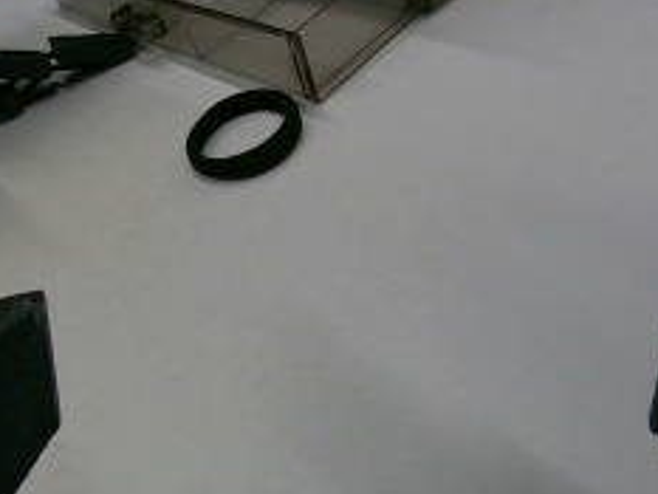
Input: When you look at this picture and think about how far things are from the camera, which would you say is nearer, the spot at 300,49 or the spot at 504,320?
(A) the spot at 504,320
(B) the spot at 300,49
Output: (A) the spot at 504,320
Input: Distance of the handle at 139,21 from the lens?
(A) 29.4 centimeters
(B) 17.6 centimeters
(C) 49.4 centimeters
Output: (A) 29.4 centimeters
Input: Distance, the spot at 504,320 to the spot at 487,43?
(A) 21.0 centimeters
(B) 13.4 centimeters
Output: (B) 13.4 centimeters
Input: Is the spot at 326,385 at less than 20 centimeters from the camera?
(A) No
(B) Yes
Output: (B) Yes
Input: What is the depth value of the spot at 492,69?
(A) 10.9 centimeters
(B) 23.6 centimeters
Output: (B) 23.6 centimeters
